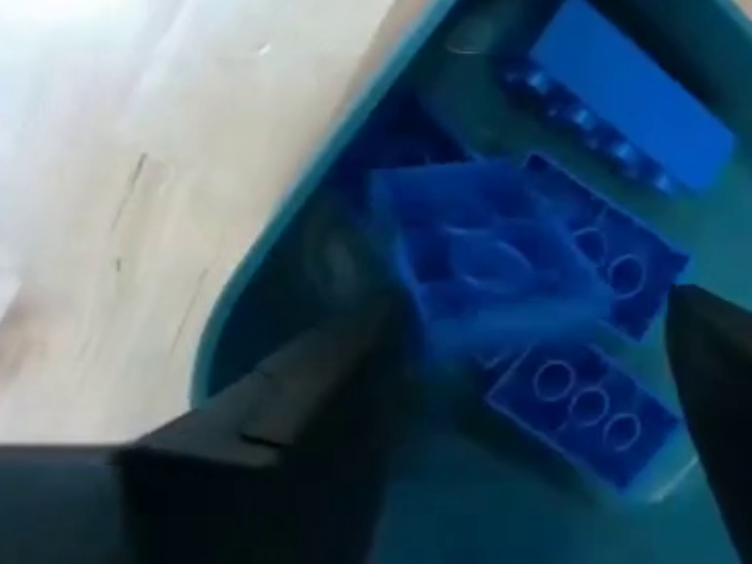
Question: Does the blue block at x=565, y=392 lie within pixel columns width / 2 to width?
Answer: Yes.

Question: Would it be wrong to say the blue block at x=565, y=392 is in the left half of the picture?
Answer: Yes.

